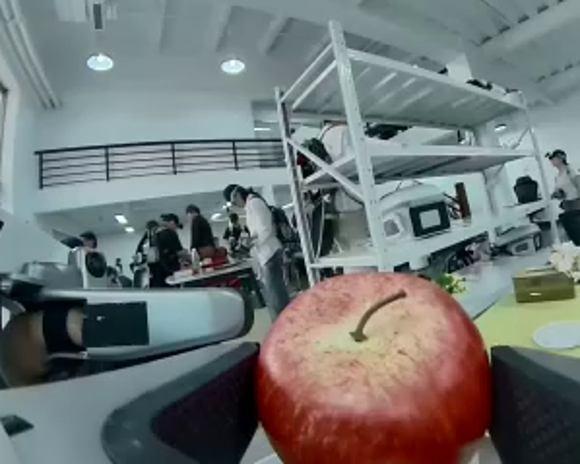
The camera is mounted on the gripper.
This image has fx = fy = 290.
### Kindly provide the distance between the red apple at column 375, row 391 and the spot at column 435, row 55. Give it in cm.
Close to 321.4cm.

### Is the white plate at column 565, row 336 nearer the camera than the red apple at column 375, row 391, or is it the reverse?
The red apple, it seems.

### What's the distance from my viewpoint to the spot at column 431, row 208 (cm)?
Roughly 128.8cm.

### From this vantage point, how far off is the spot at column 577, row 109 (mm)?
Depth: 3541mm.

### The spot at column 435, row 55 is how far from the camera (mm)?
That's 2344mm.

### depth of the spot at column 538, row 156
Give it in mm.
Looks like 1804mm.

